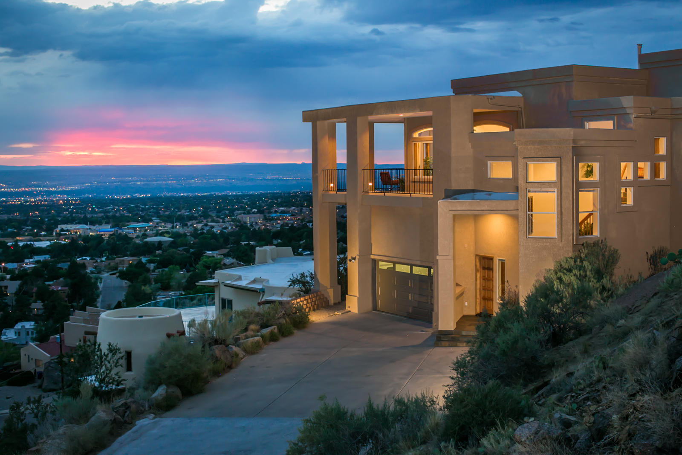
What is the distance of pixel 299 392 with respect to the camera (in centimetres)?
1388

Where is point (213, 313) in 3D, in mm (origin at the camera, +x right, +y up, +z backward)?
(-6152, -4163, -29109)

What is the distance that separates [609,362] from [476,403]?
175 centimetres

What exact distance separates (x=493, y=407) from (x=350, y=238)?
14809 millimetres

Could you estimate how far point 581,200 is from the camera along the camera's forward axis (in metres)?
16.4

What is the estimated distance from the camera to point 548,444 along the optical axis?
19.5 ft

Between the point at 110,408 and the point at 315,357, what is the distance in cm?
580

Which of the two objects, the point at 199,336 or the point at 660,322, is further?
the point at 199,336

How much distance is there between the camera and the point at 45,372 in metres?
38.0

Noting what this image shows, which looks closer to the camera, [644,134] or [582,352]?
[582,352]

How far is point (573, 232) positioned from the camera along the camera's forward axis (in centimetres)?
1570

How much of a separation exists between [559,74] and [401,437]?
16121 millimetres

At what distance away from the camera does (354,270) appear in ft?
72.0

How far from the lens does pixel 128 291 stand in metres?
70.7

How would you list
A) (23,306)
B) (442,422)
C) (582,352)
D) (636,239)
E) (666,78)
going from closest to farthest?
(442,422) → (582,352) → (636,239) → (666,78) → (23,306)

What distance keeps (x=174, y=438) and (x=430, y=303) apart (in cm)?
1083

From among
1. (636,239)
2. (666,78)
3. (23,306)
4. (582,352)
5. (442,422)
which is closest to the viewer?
(442,422)

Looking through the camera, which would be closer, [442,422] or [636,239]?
[442,422]

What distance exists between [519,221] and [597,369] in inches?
357

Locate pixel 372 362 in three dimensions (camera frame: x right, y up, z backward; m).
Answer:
(0.84, -3.57, -15.92)

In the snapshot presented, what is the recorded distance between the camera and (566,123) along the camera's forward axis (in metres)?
20.0

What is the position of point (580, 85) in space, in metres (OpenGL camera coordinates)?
(8.08, 4.79, -20.31)

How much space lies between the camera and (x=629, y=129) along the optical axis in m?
17.2
